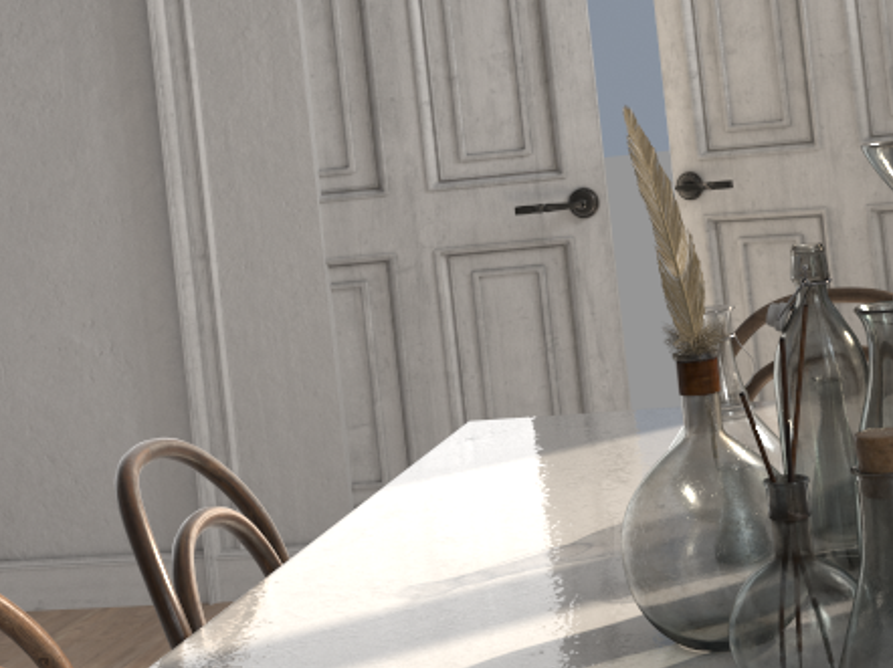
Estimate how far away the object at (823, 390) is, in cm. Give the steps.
Edges: (816, 243), (846, 572)
Physical size ≈ 29.9 cm
Size in pixels = √((846 − 816)² + (572 − 243)²) = 330 px
Focal length ≈ 1790 px
Distance = focal length × physical size / size in pixels = 1790 × 29.9 / 330 = 162.2 cm
